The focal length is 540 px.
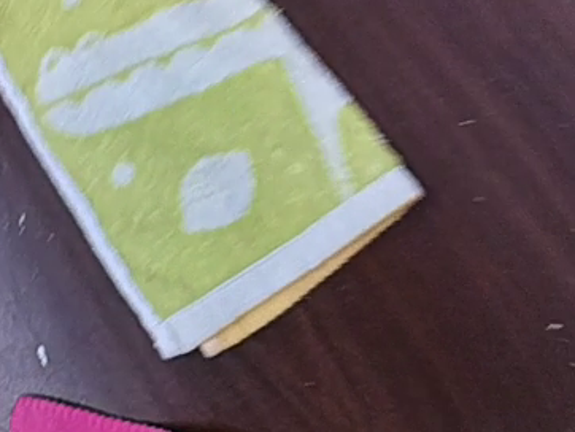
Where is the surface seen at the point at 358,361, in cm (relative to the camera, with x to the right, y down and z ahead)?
(3.0, 6.1, 22.2)

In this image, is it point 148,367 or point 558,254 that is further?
point 558,254

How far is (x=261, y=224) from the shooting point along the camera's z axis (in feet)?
0.744

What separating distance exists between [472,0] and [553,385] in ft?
0.657

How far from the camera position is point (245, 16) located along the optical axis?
0.249 metres

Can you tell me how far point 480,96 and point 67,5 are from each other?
0.212 meters

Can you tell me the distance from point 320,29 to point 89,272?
0.157 meters

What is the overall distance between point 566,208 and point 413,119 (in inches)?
3.51

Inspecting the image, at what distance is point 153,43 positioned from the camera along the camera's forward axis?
0.242 metres

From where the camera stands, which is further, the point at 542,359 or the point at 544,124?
the point at 544,124

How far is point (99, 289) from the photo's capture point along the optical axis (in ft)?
0.721

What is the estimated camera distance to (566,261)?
0.238 m

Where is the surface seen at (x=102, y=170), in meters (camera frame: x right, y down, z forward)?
(-0.082, -0.020, 0.228)

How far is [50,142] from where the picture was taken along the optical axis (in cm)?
22.9

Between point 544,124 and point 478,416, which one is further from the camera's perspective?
point 544,124

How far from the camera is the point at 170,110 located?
236 millimetres

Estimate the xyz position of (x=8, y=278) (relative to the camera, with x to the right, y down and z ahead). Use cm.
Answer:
(-12.4, 2.8, 21.7)

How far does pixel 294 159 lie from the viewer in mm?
235

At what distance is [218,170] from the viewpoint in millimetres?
231

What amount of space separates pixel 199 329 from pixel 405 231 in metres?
0.099

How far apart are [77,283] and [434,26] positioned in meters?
0.212
